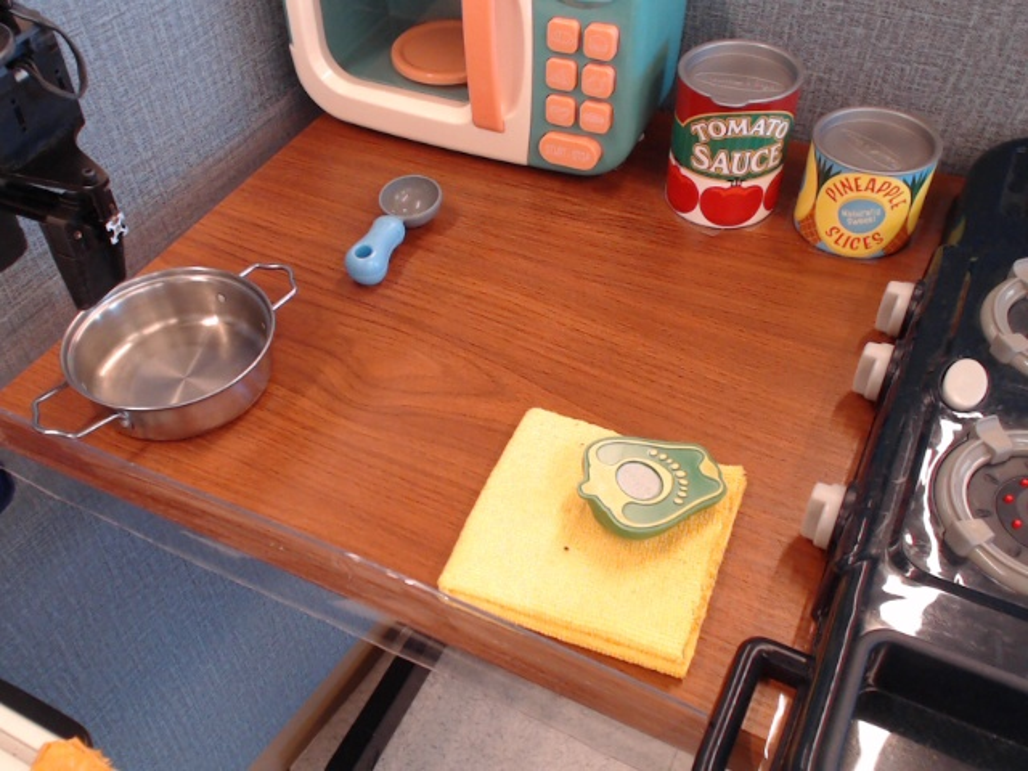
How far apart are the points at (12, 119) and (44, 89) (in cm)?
2.0
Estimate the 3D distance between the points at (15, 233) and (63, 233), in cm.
7.5
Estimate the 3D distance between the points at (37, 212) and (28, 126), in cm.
3.6
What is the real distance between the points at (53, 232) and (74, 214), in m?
0.012
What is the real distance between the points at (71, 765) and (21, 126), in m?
0.251
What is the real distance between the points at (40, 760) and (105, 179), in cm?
22.2
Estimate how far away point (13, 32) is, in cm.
37.9
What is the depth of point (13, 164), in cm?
38.8
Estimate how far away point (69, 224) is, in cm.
39.0
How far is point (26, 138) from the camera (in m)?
0.390
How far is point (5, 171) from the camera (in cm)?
38.7
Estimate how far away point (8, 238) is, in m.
0.447
